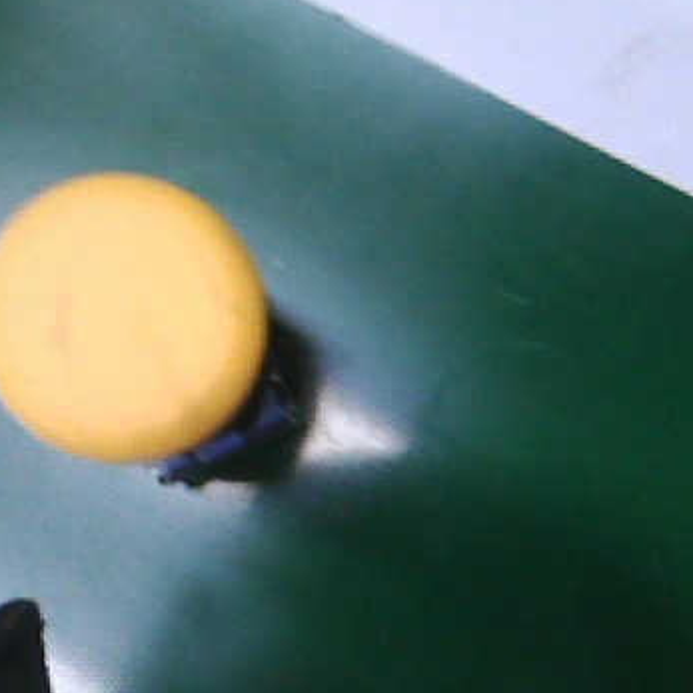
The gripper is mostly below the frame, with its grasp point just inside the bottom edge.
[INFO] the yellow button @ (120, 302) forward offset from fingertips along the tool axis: 2 cm.
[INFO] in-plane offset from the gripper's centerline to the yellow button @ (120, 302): Left 3 cm, up 4 cm.
